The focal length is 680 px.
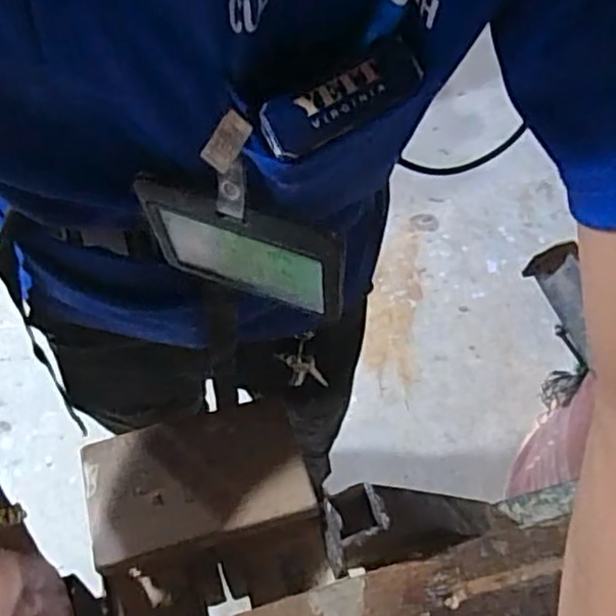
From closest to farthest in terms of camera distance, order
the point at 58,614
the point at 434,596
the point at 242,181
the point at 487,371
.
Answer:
the point at 242,181 < the point at 58,614 < the point at 434,596 < the point at 487,371

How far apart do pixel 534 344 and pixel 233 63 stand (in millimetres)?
1242

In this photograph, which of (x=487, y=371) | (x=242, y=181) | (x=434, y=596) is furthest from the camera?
(x=487, y=371)

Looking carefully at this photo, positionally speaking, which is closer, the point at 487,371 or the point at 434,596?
the point at 434,596

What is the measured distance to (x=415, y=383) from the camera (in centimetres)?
136.6

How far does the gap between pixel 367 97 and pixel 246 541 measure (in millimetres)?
343

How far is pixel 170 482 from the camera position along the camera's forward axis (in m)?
0.466

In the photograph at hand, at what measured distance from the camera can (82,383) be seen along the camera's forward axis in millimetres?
654

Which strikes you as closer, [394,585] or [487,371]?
[394,585]

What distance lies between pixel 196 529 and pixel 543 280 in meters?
0.438

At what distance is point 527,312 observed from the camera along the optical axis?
1.429 metres

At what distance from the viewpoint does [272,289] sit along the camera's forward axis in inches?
13.97

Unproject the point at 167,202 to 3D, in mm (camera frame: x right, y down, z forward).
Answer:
(-66, -47, 317)

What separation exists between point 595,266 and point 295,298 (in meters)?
0.156

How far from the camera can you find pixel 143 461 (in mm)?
478

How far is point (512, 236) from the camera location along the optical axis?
5.131 feet

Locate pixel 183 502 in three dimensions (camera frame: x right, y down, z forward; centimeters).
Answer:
(-8.7, 13.7, 45.7)

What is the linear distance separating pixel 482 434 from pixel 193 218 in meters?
1.083

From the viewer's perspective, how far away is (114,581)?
1.498 feet

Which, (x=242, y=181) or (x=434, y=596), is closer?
(x=242, y=181)

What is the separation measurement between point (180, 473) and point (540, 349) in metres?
1.044

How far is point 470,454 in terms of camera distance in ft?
4.185

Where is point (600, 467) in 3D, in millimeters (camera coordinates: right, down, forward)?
(118, 66, 275)
